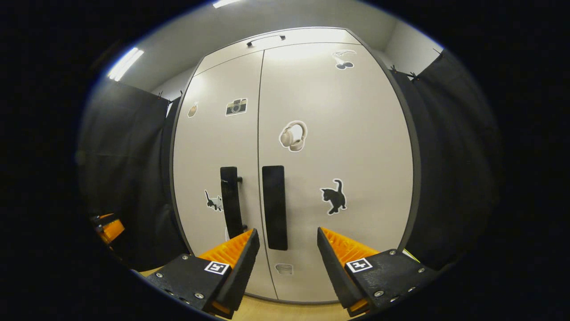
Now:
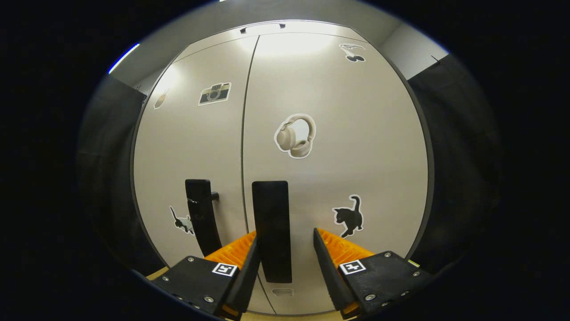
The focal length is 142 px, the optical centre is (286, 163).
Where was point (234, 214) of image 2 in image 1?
[252, 192]
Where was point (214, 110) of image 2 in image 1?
[237, 119]
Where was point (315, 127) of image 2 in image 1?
[307, 129]
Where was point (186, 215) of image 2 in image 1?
[218, 195]
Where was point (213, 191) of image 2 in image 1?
[238, 176]
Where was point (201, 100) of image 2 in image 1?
[227, 112]
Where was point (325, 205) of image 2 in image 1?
[316, 186]
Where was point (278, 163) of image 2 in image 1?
[282, 156]
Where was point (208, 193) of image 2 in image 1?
[234, 175]
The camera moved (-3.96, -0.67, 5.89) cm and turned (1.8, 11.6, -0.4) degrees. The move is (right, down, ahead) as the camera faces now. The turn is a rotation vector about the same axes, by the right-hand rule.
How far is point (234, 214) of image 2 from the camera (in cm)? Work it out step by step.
Same point in image 1: (252, 192)
Lens distortion: too large to triangulate
Depth ≈ 14.6 cm
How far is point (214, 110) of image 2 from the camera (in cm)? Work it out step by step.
Same point in image 1: (237, 119)
Lens distortion: too large to triangulate
Depth ≈ 15.2 cm
